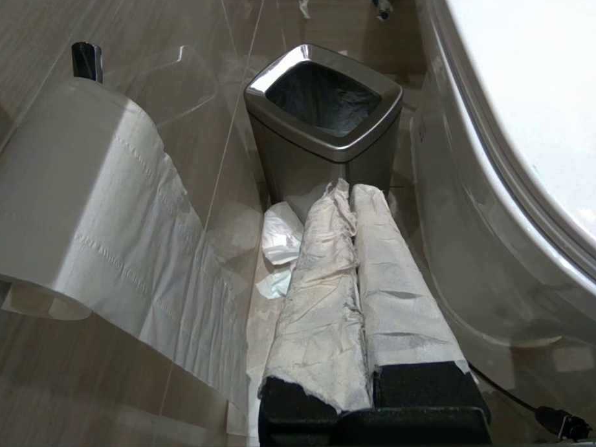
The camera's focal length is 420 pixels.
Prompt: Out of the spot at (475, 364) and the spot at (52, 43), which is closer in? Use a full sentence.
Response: Out of the spot at (475, 364) and the spot at (52, 43), closest to the camera is the spot at (52, 43).

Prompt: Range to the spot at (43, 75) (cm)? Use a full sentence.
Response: The estimated depth of the spot at (43, 75) from the camera is 27.2 cm.

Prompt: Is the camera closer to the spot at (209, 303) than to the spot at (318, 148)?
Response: yes

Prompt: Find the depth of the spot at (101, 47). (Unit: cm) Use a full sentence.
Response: The distance between the lens and the spot at (101, 47) is 32.8 cm.

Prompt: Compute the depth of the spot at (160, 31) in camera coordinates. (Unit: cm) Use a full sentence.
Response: The distance between the lens and the spot at (160, 31) is 41.9 cm.

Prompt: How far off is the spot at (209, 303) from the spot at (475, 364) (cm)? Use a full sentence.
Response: The distance from the spot at (475, 364) to the spot at (209, 303) is 54.4 cm.

